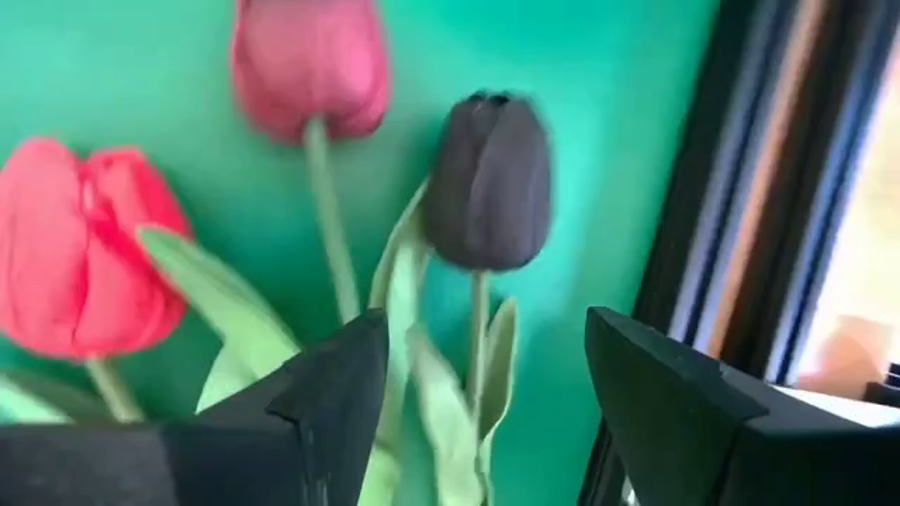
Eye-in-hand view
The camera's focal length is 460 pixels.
Prompt: To group a napkin with the leaf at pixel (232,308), which side of the photo, right or left, should it be placed on?
A: right B: left
Response: B

Prompt: Would a sideways shift to the camera's right take the gripper away from or toward the leaf?
A: toward B: away from
Response: B

